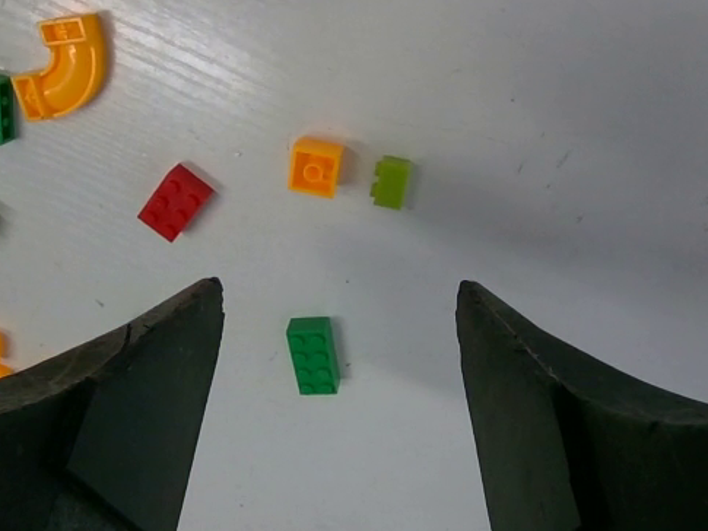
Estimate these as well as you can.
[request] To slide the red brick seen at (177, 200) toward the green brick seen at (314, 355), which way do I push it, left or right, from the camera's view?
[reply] right
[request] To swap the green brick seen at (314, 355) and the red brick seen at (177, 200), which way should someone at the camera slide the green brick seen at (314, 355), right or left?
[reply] left
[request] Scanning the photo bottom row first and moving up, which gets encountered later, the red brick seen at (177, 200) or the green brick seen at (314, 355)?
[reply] the red brick
